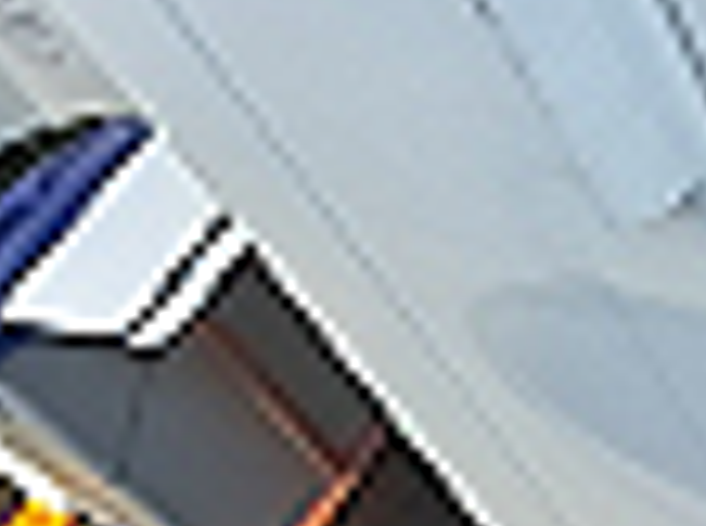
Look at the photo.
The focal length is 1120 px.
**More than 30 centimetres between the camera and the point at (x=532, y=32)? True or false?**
True.

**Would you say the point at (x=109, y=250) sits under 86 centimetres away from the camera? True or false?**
False.

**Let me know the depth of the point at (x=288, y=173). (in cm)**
Approximately 64.4 centimetres.

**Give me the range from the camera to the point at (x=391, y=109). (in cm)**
53.7 centimetres.

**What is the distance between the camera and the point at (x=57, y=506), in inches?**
It's roughly 85.8 inches from the lens.

